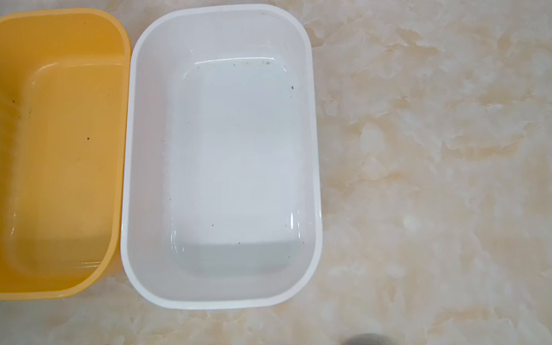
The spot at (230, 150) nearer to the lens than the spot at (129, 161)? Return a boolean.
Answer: false
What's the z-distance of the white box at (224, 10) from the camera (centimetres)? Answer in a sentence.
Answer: I'd say 31.0 centimetres.
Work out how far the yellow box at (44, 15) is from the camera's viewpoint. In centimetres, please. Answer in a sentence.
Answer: It's about 32.3 centimetres away.
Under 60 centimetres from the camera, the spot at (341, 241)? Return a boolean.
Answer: true
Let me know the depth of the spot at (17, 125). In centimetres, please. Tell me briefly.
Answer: 36.2 centimetres or so.
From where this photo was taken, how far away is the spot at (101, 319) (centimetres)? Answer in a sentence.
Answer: It's about 32.2 centimetres away.
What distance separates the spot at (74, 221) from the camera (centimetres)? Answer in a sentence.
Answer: I'd estimate 34.2 centimetres.
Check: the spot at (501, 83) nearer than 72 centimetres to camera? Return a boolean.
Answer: true
